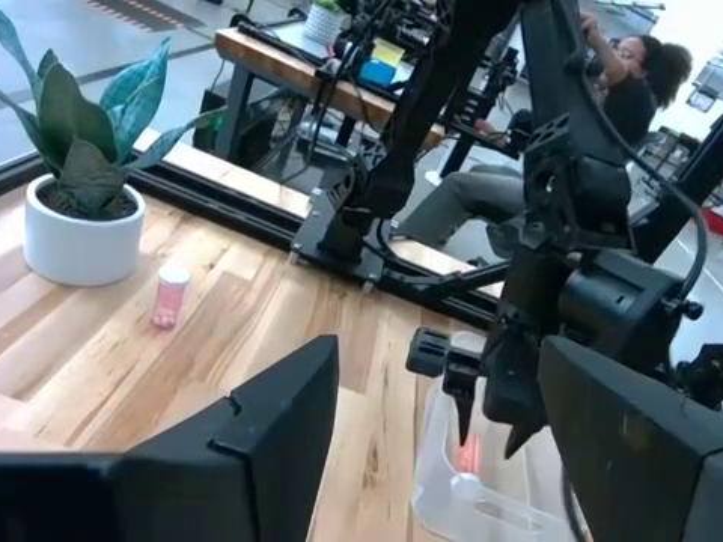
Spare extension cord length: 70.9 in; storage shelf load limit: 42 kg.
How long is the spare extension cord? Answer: 70.9 in
Which is at a greater distance from the camera, pixel (x=98, y=161) or pixel (x=387, y=66)? Tell me briefly. Answer: Pixel (x=387, y=66).
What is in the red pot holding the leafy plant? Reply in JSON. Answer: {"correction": "The pot is white, not red", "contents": "a leafy green plant in dark soil"}
Estimate the distance between the camera and the person located at (x=627, y=76). No need to be exact. Answer in a sentence. Answer: I'd estimate 15 inches.
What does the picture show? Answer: A black robot arm reaches into a clear plastic bin on a wooden table, with a potted plant and a small pink bottle nearby and a person sitting in the background.
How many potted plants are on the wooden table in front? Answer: There is one potted plant on the wooden table.
